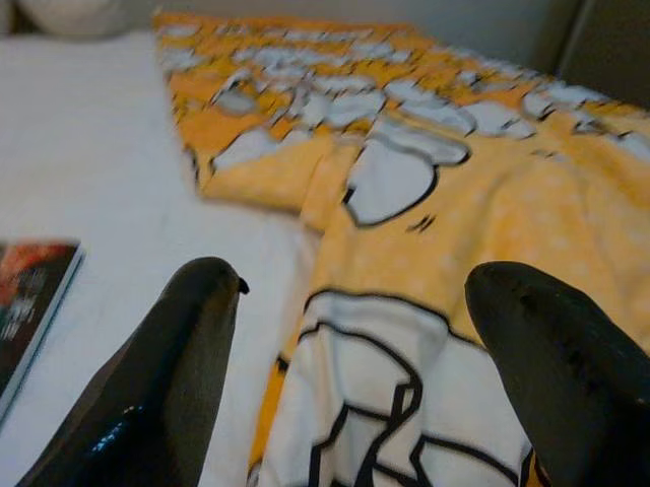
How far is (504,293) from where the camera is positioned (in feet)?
0.287

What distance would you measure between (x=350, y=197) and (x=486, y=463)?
0.701ft

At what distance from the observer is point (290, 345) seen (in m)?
0.262

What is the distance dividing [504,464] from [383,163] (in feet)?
0.829

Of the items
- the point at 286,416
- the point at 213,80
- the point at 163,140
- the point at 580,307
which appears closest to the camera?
the point at 580,307

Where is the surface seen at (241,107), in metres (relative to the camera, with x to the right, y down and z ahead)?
(-0.118, -0.190, 0.591)

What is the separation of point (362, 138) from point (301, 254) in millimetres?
168

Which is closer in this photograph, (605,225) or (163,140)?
(605,225)

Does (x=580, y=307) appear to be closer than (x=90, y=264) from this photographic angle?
Yes

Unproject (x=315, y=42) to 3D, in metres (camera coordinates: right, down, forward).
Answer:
(-0.020, -0.484, 1.009)

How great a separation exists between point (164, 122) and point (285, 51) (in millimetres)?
444

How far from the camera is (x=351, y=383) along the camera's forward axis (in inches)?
9.15

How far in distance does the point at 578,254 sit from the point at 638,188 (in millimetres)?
229

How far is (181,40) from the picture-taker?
94.6cm

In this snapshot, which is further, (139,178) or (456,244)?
(139,178)

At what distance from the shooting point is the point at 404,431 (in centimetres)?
21.9

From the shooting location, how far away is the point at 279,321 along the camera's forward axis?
28.7 cm

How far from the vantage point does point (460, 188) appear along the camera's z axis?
13.46 inches

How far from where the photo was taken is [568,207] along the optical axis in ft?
1.034

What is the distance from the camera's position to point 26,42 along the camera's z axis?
89.1 cm

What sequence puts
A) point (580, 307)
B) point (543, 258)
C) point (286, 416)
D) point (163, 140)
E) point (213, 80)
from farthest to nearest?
point (213, 80), point (163, 140), point (543, 258), point (286, 416), point (580, 307)

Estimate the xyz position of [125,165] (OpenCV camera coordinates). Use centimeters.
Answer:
(-22.6, -8.4, 46.9)

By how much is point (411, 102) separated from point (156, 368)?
67.9cm
